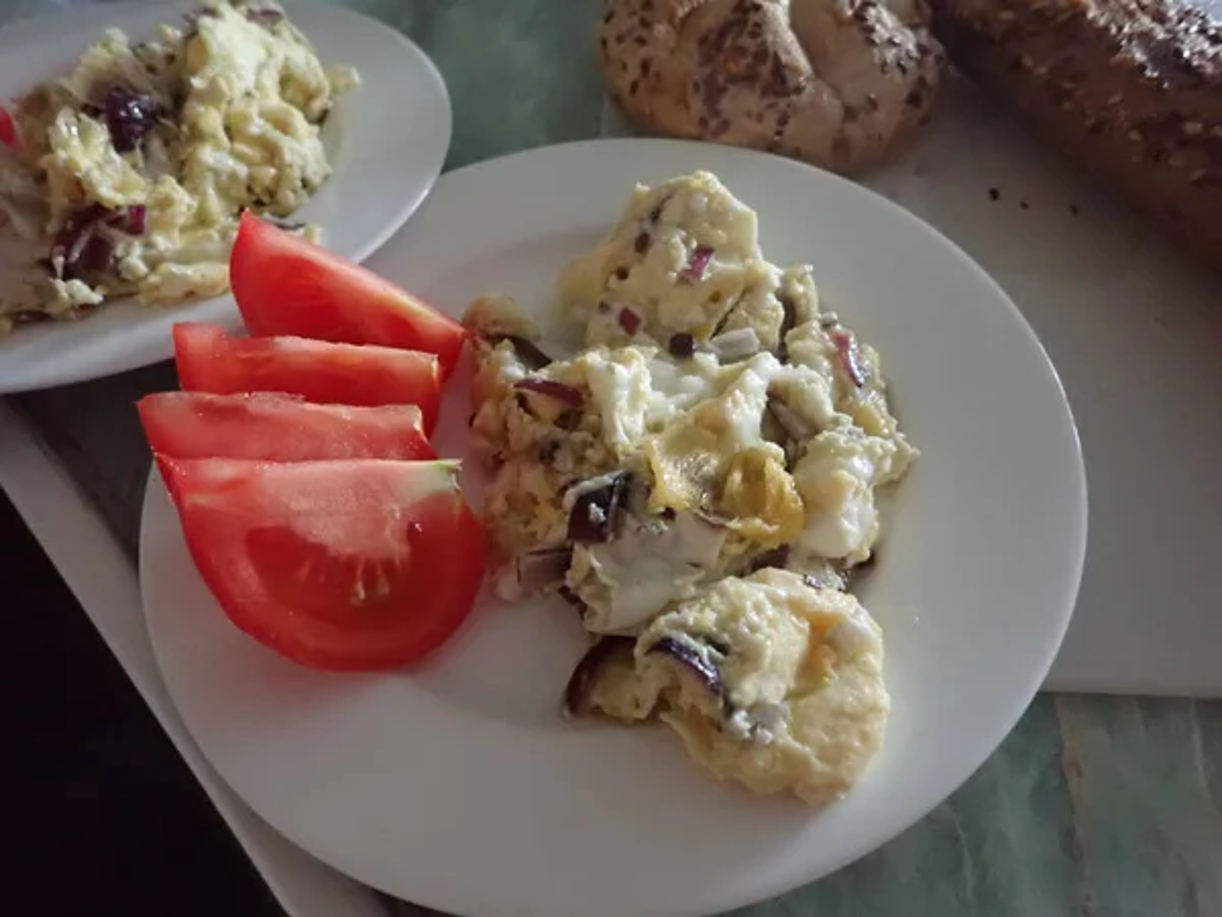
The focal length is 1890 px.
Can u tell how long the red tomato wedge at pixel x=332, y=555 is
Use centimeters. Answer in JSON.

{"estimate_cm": 7.3}

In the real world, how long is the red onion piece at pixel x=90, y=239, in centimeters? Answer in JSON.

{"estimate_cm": 3.0}

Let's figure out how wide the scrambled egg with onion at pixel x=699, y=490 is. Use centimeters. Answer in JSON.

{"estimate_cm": 10.4}

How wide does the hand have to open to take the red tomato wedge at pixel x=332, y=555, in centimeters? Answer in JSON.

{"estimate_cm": 5.1}

